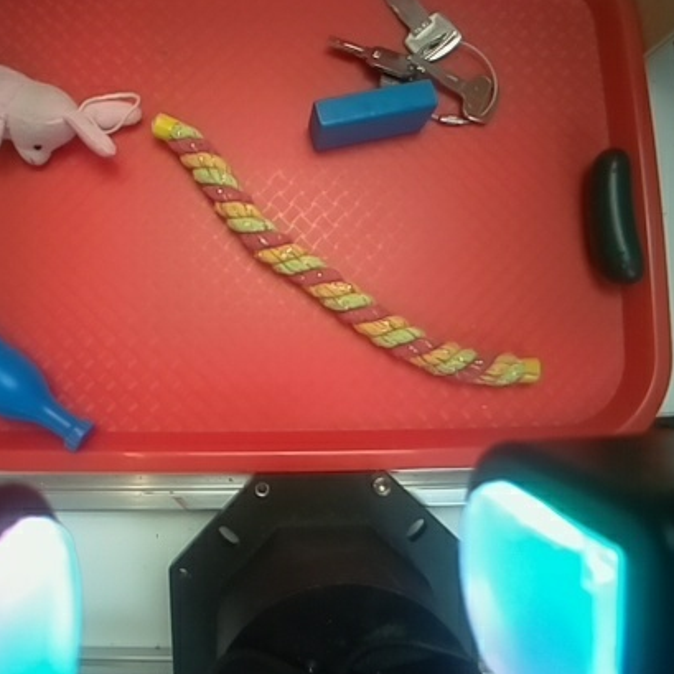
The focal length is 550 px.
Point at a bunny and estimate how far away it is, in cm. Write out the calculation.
Location: (20, 109)
Endpoints: (26, 162), (43, 83)
Apparent size = sqrt((43 - 26)^2 + (162 - 83)^2) = 81 px
Real size: about 4.1 cm
Depth = focal length * real size / apparent size = 550 * 4.1 / 81 = 27.8 cm
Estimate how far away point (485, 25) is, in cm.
30.1
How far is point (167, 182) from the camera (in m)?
0.289
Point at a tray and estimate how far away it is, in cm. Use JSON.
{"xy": [432, 241], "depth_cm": 29.1}
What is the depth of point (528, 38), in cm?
30.1
